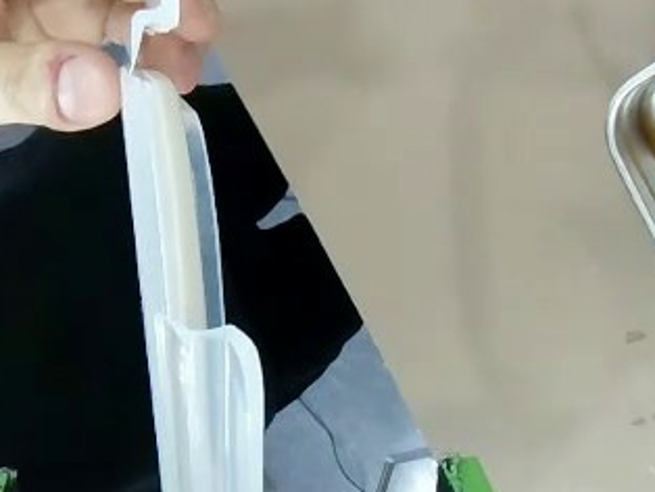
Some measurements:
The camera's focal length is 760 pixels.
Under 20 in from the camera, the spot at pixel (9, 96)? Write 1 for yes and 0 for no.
1
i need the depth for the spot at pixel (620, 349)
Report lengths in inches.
Roughly 16.9 in from the viewpoint.
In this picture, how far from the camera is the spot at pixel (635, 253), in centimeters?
I'd say 40.5 cm.
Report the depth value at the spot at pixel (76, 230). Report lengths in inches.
The depth is 22.2 in.
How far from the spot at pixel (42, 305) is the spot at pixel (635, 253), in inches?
Somewhere around 15.9 in.
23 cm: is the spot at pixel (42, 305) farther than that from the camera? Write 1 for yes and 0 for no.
1
